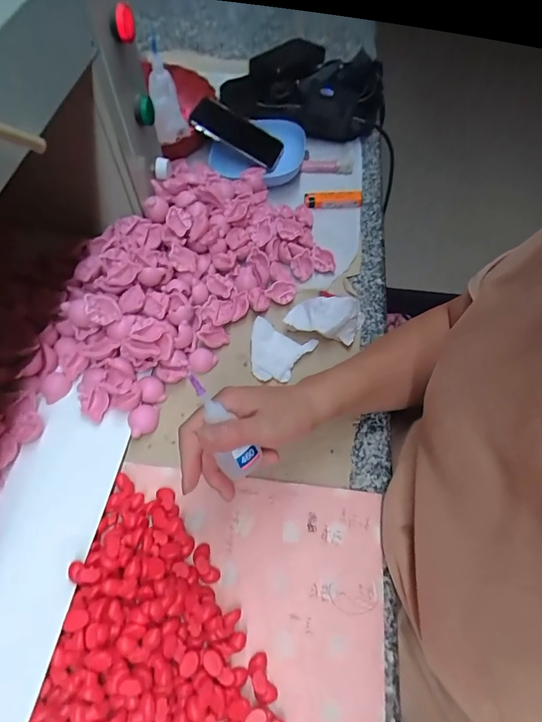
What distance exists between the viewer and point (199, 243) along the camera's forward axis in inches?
18.89

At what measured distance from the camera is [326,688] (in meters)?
0.305

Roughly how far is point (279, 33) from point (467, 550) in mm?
908

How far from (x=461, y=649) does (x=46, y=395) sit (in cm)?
39.6

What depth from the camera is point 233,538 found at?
35.5cm

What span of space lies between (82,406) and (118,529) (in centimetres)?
12.5

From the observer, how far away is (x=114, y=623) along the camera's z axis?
0.985ft

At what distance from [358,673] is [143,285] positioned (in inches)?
16.15

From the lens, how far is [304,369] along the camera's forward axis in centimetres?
44.0

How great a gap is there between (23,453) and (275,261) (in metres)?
0.343

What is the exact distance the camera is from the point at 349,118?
1.968ft

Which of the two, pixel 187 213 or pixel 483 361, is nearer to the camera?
pixel 483 361

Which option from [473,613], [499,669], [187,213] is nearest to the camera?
[499,669]

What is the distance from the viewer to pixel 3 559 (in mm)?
335

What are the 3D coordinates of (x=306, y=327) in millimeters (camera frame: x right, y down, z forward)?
(39, -37, 441)

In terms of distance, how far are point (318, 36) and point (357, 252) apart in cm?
55.3

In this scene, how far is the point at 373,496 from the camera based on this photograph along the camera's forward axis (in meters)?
0.371

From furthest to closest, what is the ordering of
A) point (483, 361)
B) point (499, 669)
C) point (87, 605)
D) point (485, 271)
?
point (485, 271)
point (87, 605)
point (483, 361)
point (499, 669)

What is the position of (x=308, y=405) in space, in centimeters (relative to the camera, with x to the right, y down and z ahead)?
(3.1, 3.6, 32.8)

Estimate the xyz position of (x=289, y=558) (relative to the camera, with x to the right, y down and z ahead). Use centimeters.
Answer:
(1.6, 17.3, 34.8)

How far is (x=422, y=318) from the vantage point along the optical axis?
42.0 cm

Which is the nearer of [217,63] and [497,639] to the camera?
[497,639]

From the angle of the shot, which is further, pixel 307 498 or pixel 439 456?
pixel 307 498
